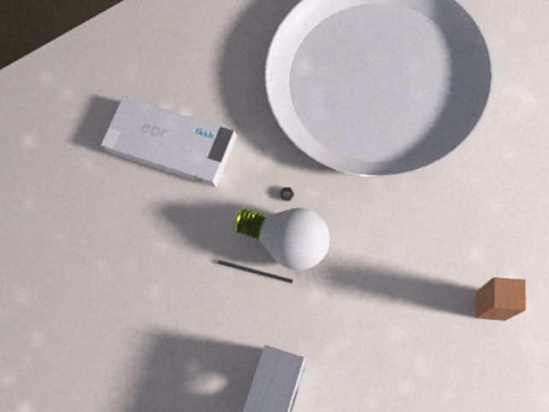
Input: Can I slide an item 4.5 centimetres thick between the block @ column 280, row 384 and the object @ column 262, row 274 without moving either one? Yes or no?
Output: yes
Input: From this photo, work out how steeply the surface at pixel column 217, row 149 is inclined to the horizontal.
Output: ~0 deg
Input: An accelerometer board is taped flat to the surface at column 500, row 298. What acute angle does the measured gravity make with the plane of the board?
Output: ~90 deg
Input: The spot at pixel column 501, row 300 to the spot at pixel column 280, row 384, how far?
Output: ~19.8 centimetres
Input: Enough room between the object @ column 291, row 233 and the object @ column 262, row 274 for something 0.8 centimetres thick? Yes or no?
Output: yes
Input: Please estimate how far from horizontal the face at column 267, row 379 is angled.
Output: ~0 deg
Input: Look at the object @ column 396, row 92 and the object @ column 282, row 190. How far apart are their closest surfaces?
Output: ~3.7 centimetres
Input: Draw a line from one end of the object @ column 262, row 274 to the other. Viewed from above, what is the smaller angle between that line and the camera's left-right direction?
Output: ~16 deg
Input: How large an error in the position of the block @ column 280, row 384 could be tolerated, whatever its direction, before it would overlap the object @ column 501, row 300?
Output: ~16.2 centimetres
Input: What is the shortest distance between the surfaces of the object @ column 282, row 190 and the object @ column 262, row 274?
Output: ~7.5 centimetres
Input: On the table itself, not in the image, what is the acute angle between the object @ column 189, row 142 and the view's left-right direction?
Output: ~20 deg
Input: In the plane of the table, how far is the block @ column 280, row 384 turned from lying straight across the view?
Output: ~72 deg
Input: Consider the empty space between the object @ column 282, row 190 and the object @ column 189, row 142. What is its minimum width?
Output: ~6.4 centimetres
